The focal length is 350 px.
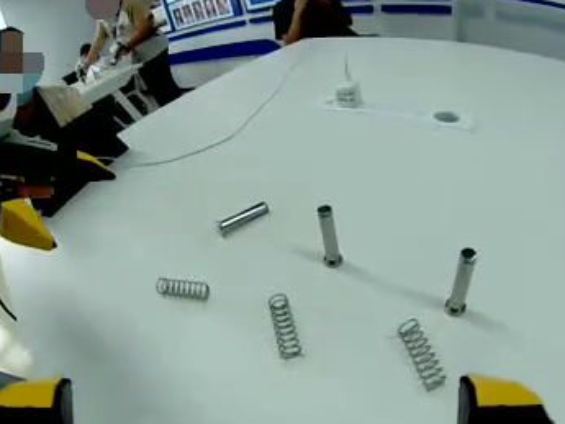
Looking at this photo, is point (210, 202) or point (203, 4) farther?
point (203, 4)

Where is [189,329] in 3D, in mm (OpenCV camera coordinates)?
(-78, 99, 269)

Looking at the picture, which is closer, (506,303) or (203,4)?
(506,303)

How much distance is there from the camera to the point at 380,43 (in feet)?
3.070

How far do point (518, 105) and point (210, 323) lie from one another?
0.573 meters

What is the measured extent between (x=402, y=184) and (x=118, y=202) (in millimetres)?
398

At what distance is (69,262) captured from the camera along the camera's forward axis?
1.269ft

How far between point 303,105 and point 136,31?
2033 millimetres

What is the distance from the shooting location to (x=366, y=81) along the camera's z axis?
0.663 metres

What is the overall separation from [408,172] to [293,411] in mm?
288

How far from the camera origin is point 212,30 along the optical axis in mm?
3027

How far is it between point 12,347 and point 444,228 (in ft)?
6.174

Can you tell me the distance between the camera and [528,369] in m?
0.173

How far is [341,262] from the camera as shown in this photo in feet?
0.965

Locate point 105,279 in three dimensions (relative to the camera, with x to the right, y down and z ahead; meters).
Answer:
(-0.197, 0.075, 0.345)

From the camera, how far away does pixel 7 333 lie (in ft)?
4.325

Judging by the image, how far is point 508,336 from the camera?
0.650ft

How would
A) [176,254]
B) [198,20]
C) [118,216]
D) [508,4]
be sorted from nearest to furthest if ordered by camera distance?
[176,254] < [118,216] < [508,4] < [198,20]

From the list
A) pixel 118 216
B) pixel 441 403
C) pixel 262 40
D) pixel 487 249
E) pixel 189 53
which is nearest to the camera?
pixel 441 403

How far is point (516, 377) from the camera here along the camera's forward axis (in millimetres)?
172

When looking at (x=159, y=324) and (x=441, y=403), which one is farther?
(x=159, y=324)

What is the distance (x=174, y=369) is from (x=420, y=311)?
194mm

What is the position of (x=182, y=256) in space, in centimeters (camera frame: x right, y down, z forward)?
(-10.4, 4.6, 34.9)
